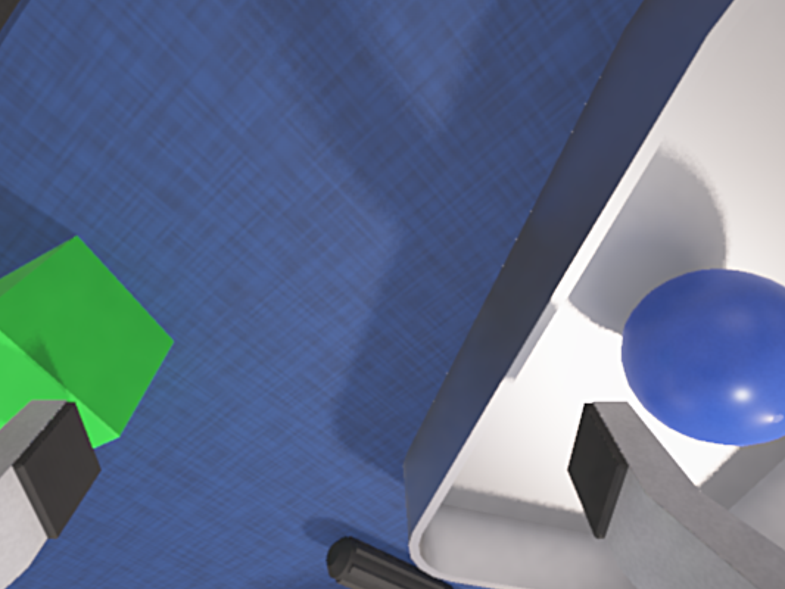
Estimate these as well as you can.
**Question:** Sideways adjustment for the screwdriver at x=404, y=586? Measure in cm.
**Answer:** 1.8 cm to the right

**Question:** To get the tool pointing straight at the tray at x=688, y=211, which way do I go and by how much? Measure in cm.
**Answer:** 8.2 cm to the right; 3.4 cm up

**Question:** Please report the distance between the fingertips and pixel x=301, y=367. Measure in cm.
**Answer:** ~4.5 cm

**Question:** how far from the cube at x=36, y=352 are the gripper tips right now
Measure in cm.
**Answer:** ~5.9 cm

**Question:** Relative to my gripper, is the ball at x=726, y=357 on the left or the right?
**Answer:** Right

